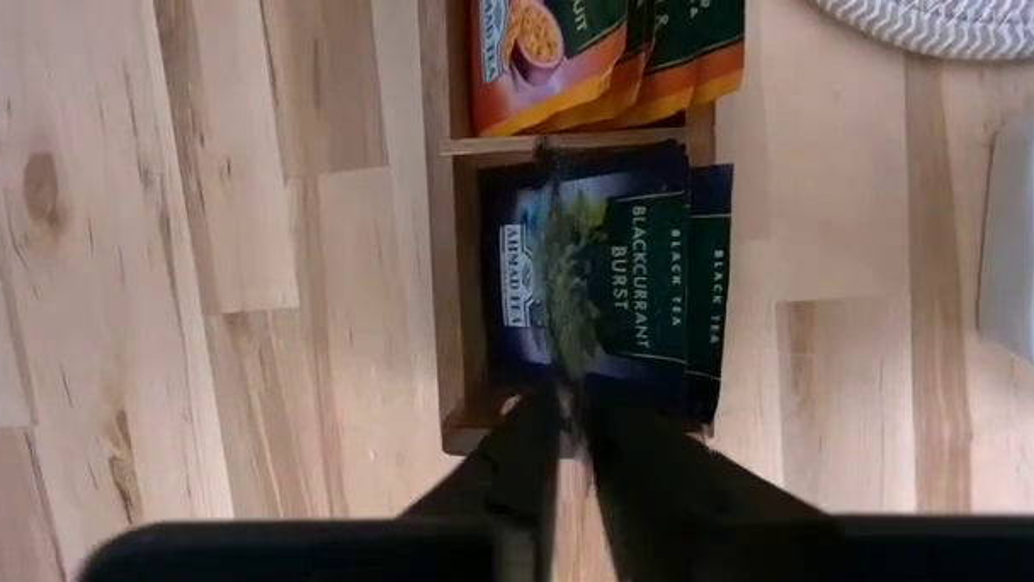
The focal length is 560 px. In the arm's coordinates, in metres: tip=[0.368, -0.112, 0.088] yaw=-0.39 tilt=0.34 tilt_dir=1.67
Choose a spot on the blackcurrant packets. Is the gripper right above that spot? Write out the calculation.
Blackcurrant packets: pixel (630, 271)
Going straight down, the gripper lands at: (589, 372)
Offset right in the picture ≈ 0.009 m
Offset up in the picture ≈ 0.025 m
Picture right, in the arm's axes = (cos(yaw), sin(yaw)) = (cos(-0.39), sin(-0.39)) = (0.925, -0.380)
Picture up, in the arm's axes = (-sin(yaw), cos(yaw)) = (0.380, 0.925)
Move = offset right × picture right + offset up × picture up = 0.009 × (0.925, -0.380) + 0.025 × (0.380, 0.925) = (0.018, 0.020) m
Target = tip + move = (0.368, -0.112) + (0.018, 0.020) = (0.386, -0.092) m
Length of the move = √(0.018² + 0.020²) = 0.027 m
Lined up (within 0.02 m)? 0.027 ≥ 0.02, so no
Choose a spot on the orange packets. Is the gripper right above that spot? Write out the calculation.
Orange packets: pixel (560, 50)
Going straight down, the gripper lands at: (589, 372)
Offset right in the picture ≈ -0.009 m
Offset up in the picture ≈ 0.079 m
Picture right, in the arm's axes = (cos(yaw), sin(yaw)) = (cos(-0.39), sin(-0.39)) = (0.925, -0.380)
Picture up, in the arm's axes = (-sin(yaw), cos(yaw)) = (0.380, 0.925)
Move = offset right × picture right + offset up × picture up = -0.009 × (0.925, -0.380) + 0.079 × (0.380, 0.925) = (0.022, 0.076) m
Target = tip + move = (0.368, -0.112) + (0.022, 0.076) = (0.390, -0.036) m
Length of the move = √(0.022² + 0.076²) = 0.079 m
Lined up (within 0.02 m)? 0.079 ≥ 0.02, so no
